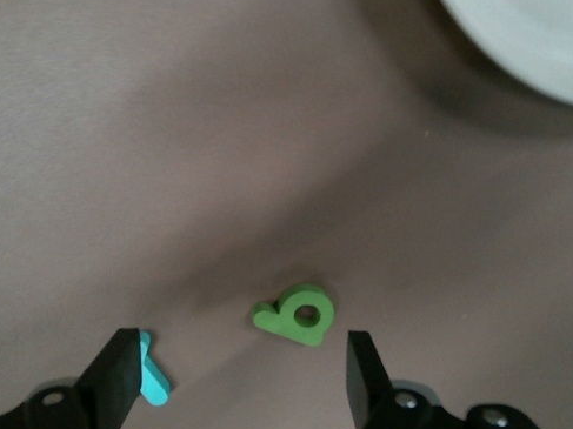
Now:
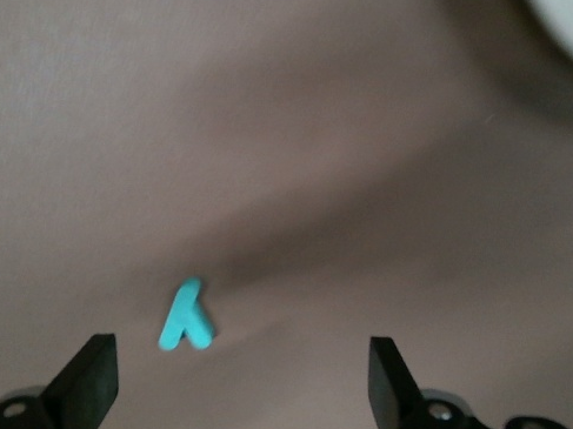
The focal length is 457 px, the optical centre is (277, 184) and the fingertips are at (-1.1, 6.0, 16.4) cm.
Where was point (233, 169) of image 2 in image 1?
[175, 189]
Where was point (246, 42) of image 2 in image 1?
[175, 55]
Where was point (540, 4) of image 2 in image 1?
[460, 10]
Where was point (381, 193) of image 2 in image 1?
[323, 205]
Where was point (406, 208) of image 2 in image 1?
[350, 219]
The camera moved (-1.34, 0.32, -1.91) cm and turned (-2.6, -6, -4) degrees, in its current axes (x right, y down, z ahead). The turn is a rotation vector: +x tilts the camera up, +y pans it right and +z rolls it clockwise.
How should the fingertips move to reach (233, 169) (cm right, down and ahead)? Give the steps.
In image 1: (175, 189)
Lens distortion: small
Without the rotation = (175, 189) rotated by (2.6, 6, 4) degrees = (225, 163)
Shift in x = 225 - 233 = -8 px, too small to triangulate
Depth by eye ~ 19.6 cm
Right of the camera = (x - centre x) * depth / focal length = (233 - 277) * 19.6 / 457 = -1.9 cm
Down from the camera = (y - centre y) * depth / focal length = (169 - 184) * 19.6 / 457 = -0.6 cm
Offset = (right, down, depth) - fingertips = (-1.9, -0.6, 19.6) - (-1.1, 6.0, 16.4) = (-0.8, -6.6, 3.2) cm
Would closing now pinch that exact spot? no
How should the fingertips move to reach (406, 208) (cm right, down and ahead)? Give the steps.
In image 1: (350, 219)
Lens distortion: small
Without the rotation = (350, 219) rotated by (2.6, 6, 4) degrees = (398, 206)
Shift in x = 398 - 406 = -8 px, too small to triangulate
Depth by eye ~ 20.2 cm
Right of the camera = (x - centre x) * depth / focal length = (406 - 277) * 20.2 / 457 = 5.7 cm
Down from the camera = (y - centre y) * depth / focal length = (208 - 184) * 20.2 / 457 = 1.1 cm
Offset = (right, down, depth) - fingertips = (5.7, 1.1, 20.2) - (-1.1, 6.0, 16.4) = (6.8, -4.9, 3.8) cm
Would closing now pinch that exact spot? no
